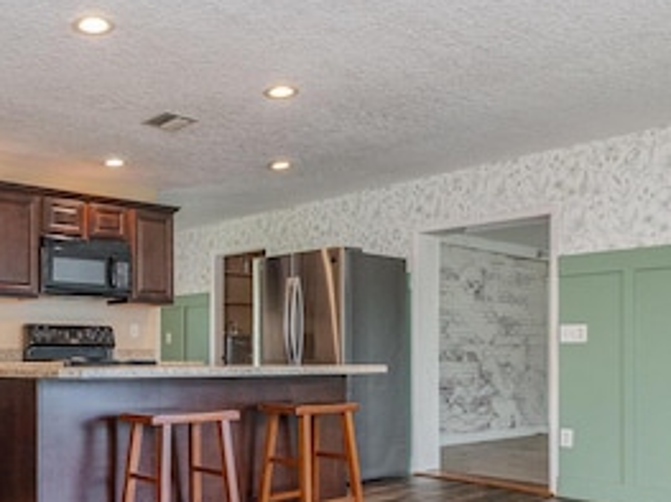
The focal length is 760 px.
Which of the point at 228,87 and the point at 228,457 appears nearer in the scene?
the point at 228,457

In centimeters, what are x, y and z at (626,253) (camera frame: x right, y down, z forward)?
(175, 5, 532)

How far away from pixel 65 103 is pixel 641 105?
3198mm

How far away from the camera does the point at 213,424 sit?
339 centimetres

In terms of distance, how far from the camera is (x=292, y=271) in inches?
243

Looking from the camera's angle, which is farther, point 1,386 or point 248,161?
point 248,161

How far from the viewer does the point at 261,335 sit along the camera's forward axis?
636cm

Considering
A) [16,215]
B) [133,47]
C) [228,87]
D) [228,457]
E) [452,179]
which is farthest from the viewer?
[452,179]

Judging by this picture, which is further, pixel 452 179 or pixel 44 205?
pixel 452 179

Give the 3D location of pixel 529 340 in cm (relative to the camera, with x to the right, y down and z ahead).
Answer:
(222, 111, 981)

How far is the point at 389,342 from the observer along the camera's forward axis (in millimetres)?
6108

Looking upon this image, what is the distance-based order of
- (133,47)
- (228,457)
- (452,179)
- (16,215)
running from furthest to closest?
(452,179)
(16,215)
(133,47)
(228,457)

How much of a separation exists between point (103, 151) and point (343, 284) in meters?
2.01

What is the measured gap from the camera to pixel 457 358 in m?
8.54

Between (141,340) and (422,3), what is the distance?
372 cm

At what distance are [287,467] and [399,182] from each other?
3297 millimetres

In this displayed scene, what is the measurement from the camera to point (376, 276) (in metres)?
6.04

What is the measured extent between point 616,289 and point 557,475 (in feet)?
4.25

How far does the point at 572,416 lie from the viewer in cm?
543

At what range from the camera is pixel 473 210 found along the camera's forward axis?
6074 mm

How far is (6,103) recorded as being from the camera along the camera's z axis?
399 centimetres

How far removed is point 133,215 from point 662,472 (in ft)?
12.7

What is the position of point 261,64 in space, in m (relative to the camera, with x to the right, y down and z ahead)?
(-0.38, -0.89, 3.75)
